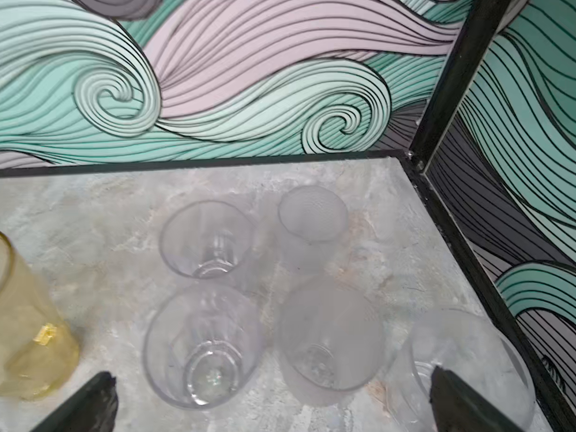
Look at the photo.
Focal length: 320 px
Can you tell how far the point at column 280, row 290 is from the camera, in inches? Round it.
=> 14 in.
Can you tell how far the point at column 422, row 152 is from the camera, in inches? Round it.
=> 22 in.
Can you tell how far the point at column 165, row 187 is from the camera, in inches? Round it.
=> 17 in.
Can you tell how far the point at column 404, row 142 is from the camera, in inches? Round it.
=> 22 in.
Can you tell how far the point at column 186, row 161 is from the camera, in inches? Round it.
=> 20 in.
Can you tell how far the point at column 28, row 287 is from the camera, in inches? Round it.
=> 8 in.
